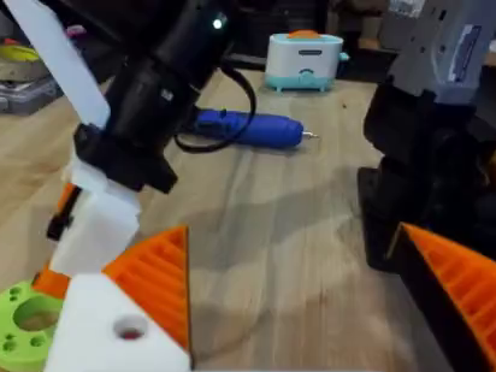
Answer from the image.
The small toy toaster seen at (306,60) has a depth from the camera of 0.81 meters.
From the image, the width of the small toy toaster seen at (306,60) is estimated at 0.13 meters.
